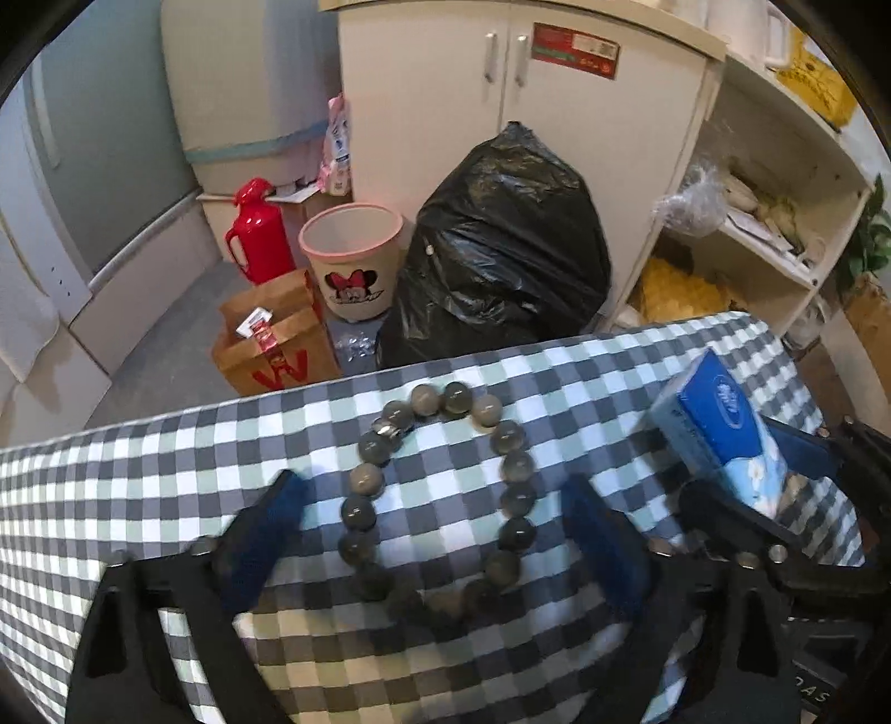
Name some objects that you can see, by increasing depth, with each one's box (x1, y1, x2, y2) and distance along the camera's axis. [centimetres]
gray bead bracelet: [338, 382, 536, 628]; 9.1 cm
black garbage bag: [376, 122, 611, 369]; 53.9 cm
brown paper bag: [212, 270, 341, 396]; 54.0 cm
red thermos: [225, 178, 296, 285]; 63.0 cm
yellow bag: [634, 257, 733, 323]; 70.0 cm
pink plastic package: [317, 93, 351, 196]; 70.1 cm
white trash bin: [298, 203, 403, 321]; 77.5 cm
clear plastic bag: [335, 331, 375, 362]; 77.7 cm

